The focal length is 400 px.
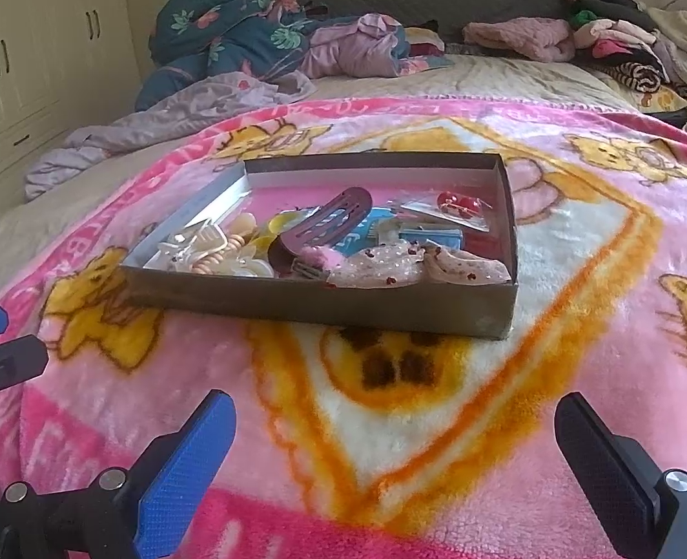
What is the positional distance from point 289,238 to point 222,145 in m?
0.47

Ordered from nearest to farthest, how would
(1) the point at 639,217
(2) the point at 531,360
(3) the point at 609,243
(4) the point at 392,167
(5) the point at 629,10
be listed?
(2) the point at 531,360 < (3) the point at 609,243 < (1) the point at 639,217 < (4) the point at 392,167 < (5) the point at 629,10

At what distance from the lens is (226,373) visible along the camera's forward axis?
0.797 feet

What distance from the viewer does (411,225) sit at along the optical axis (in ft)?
0.92

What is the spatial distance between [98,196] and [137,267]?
0.53 m

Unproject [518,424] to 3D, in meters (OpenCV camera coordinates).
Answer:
(0.089, 0.076, 0.181)

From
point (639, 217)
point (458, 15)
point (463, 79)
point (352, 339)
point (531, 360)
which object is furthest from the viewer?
point (458, 15)

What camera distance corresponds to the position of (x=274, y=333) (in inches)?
10.30

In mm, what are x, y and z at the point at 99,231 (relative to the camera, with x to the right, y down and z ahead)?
(-336, -65, 467)

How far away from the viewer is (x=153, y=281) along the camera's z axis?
11.15 inches

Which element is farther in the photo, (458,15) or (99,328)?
(458,15)

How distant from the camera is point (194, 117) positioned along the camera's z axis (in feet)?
3.02

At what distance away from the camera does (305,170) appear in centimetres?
44.4

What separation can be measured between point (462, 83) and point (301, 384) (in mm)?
1011

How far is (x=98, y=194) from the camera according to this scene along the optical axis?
68.0 cm

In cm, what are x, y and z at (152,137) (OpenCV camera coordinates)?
(-52.7, -37.9, 93.6)

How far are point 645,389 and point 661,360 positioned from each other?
0.087 ft

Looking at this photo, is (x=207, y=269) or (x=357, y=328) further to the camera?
(x=207, y=269)

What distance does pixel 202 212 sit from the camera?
0.40 metres

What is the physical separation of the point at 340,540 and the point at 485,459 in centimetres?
8.1

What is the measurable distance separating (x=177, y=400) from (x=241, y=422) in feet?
0.17

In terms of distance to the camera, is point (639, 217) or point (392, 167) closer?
point (639, 217)

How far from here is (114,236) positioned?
1.462 ft
